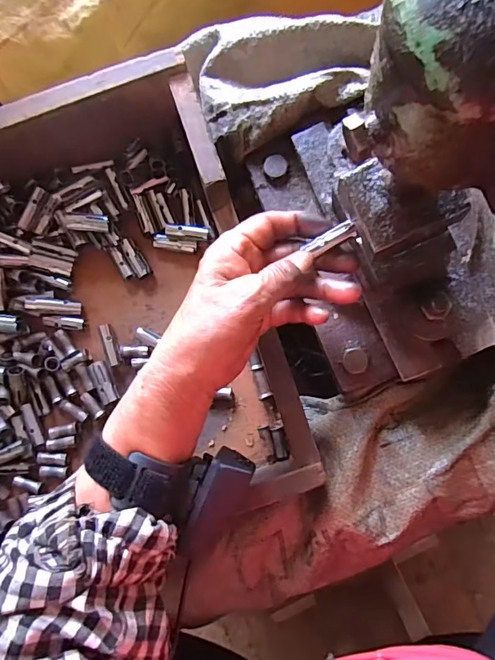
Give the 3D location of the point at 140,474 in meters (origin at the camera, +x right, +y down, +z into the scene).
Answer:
(-0.064, 0.086, 0.272)

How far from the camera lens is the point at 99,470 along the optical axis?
276 millimetres

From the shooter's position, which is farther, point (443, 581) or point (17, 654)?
point (443, 581)

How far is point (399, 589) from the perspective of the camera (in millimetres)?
678

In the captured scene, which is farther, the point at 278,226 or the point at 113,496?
the point at 278,226

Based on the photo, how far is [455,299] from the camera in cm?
32.3

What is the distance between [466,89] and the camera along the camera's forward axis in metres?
0.122

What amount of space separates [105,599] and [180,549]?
0.054 m

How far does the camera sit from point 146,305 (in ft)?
1.326

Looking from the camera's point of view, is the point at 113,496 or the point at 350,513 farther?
the point at 350,513

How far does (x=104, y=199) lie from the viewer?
0.390m

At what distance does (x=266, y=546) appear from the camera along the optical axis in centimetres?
37.9

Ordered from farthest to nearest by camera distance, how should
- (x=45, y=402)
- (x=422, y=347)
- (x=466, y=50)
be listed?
(x=45, y=402), (x=422, y=347), (x=466, y=50)

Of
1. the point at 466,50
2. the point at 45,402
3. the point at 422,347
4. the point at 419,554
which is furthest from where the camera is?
the point at 419,554

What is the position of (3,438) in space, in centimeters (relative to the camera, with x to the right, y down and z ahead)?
(-20.9, 9.3, 39.1)

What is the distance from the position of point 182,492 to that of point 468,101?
25.6cm

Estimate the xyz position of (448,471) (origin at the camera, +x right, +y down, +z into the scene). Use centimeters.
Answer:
(15.4, 10.9, 34.9)

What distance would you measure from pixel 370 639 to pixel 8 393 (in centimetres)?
63.9

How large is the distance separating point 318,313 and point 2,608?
9.72 inches

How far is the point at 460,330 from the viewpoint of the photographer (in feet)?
1.063

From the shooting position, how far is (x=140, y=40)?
48.7 cm

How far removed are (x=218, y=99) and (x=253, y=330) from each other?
210 mm

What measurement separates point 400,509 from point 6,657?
0.273m
